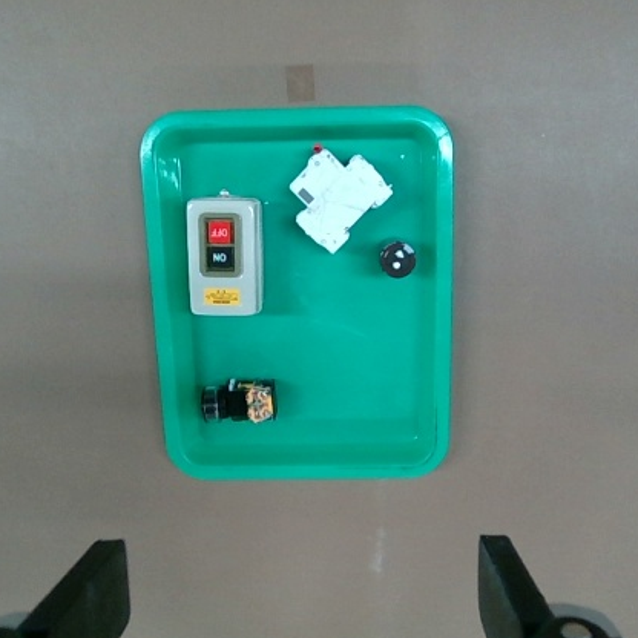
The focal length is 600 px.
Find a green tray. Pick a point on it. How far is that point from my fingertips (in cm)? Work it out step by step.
Where the fingertips would meet: at (306, 548), depth ≈ 16.4 cm
Green tray: at (355, 341), depth ≈ 56.0 cm
Forward = object depth − fingertip depth = 56.0 − 16.4 = 39.6 cm
Right of the fingertips ≈ 2.1 cm
Down from the fingertips ≈ -4.6 cm
Total distance = √(forward² + right² + down²) = √(39.6² + 2.1² + (-4.6)²) = 39.9 cm
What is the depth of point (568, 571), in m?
0.610
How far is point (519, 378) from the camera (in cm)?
56.6
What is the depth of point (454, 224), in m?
0.536
